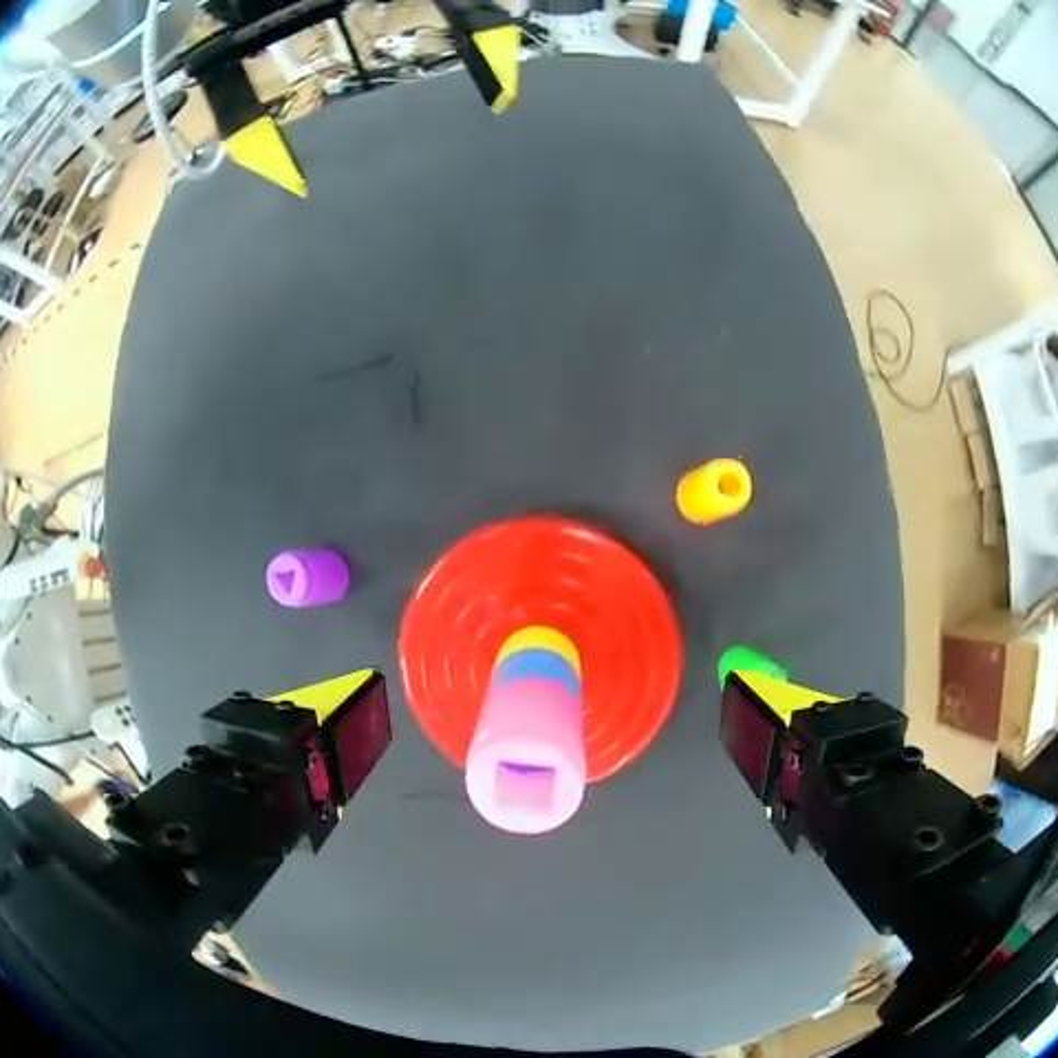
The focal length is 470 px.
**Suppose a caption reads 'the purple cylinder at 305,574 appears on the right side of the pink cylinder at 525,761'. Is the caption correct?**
no

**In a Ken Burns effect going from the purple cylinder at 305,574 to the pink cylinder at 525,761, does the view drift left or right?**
right

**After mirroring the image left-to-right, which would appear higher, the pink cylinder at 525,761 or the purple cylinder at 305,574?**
the purple cylinder

